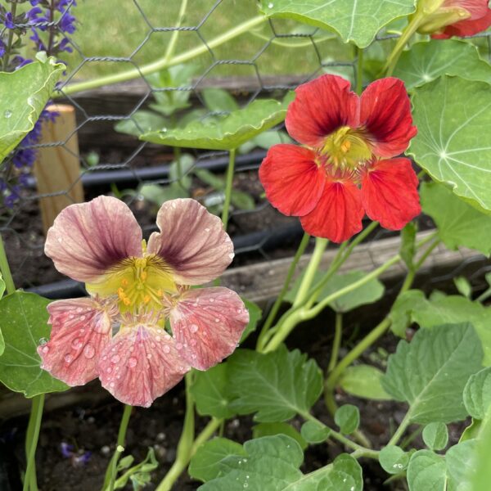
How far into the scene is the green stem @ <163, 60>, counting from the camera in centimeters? Approx. 44.8 centimetres.
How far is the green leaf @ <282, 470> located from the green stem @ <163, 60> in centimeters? Approx. 20.7 centimetres.
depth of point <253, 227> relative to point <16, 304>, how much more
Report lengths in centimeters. Approx. 22.5 centimetres.
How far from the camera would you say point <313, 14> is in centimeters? Approx. 32.4 centimetres.
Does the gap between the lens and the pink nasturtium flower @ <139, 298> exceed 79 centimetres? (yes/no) No.
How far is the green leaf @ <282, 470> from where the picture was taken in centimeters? Approx. 32.9 centimetres.
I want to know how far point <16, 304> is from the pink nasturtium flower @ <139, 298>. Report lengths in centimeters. Approx. 4.1 centimetres.
